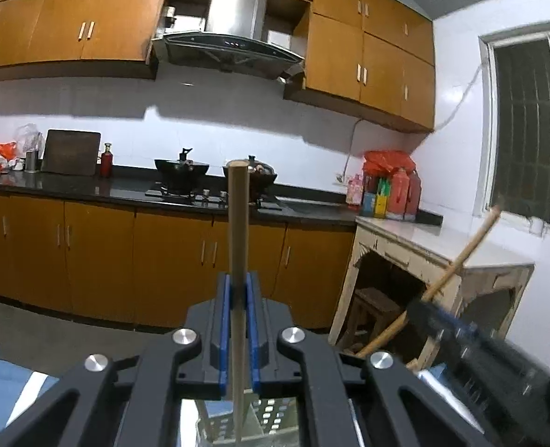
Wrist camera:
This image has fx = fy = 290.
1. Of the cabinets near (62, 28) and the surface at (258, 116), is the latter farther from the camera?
Yes
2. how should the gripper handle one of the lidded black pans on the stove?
Keep it level and grip it firmly so the lid doesn't slide off, and treat it as possibly hot.
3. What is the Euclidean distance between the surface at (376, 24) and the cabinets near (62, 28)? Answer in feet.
Estimated: 6.7 feet.
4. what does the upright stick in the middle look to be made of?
Probably wood
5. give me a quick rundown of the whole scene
It's a kitchen with brown cabinets above and below a black counter, plus a stove with lidded pans under a range hood. A worn table stands to the right near a window, with bottles and a red bag by the counter's end. Dark gripper parts fill the foreground, with an upright stick and a light-coloured plastic basket between them.
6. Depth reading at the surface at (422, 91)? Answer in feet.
Estimated at 5.8 feet.
